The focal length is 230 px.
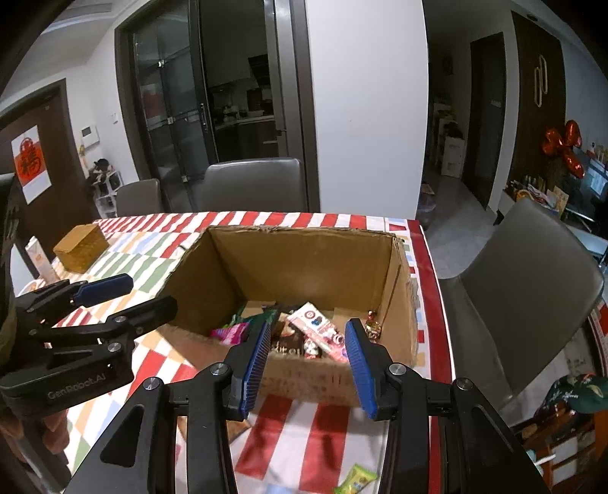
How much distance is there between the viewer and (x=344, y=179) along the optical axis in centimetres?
126.9

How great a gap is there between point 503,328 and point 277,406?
1.987 feet

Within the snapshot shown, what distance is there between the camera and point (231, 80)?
2.62m

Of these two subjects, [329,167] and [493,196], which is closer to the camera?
[329,167]

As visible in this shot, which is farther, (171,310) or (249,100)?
(249,100)

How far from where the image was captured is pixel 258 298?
35.5 centimetres

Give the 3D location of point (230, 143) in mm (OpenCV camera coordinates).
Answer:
(-1124, -1727, 2994)

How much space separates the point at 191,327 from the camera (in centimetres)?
24.8

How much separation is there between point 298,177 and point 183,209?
1615 mm

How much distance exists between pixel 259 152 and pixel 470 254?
3045 mm

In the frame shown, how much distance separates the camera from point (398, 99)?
2.951ft

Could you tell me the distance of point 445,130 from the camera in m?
2.56

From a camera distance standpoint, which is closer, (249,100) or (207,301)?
(207,301)

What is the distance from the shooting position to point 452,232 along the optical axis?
1740 millimetres

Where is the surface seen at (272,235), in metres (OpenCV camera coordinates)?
(-0.040, -0.030, 0.265)

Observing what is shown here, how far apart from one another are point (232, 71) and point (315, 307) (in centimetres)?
380.1

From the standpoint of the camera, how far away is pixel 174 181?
1.67 meters
